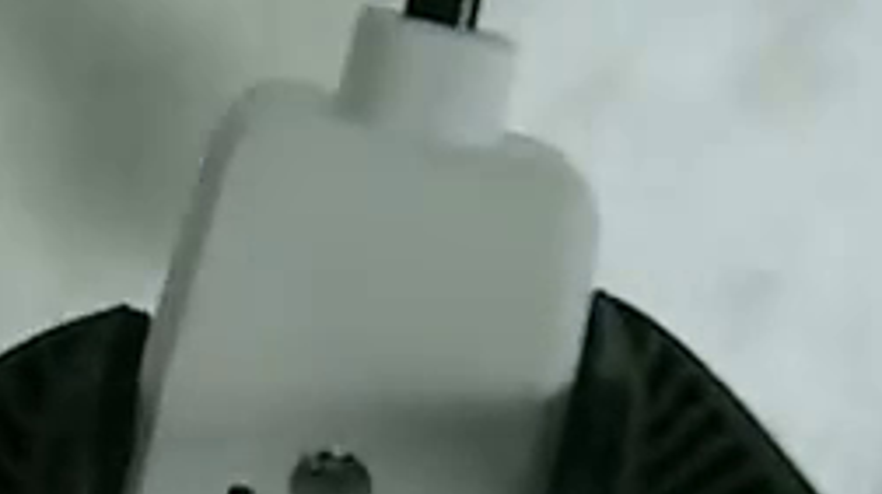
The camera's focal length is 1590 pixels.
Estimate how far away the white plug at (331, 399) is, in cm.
11.9
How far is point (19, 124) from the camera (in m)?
0.161
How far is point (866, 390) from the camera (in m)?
0.171
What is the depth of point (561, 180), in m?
0.121
